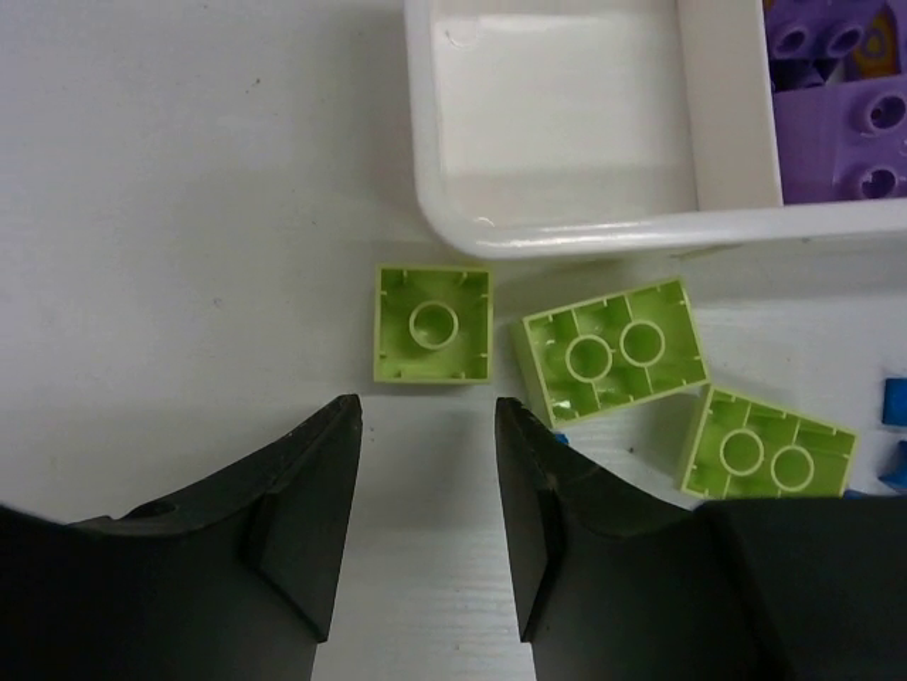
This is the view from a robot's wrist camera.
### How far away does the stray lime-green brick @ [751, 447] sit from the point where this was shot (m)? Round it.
0.16 meters.

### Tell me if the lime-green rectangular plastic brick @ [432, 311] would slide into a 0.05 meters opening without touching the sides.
Yep.

